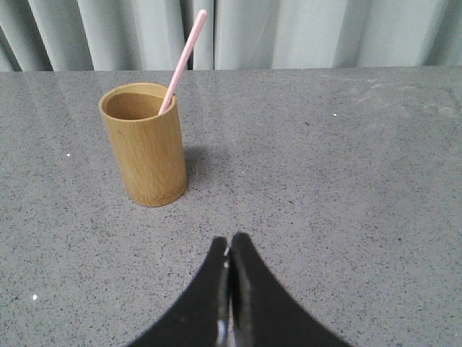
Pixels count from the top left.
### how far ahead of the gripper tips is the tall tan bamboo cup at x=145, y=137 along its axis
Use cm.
Approx. 25.3 cm.

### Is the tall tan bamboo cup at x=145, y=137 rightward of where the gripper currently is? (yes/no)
No.

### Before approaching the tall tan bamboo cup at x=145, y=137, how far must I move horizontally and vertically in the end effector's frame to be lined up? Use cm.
9.0 cm to the left, 3.1 cm down.

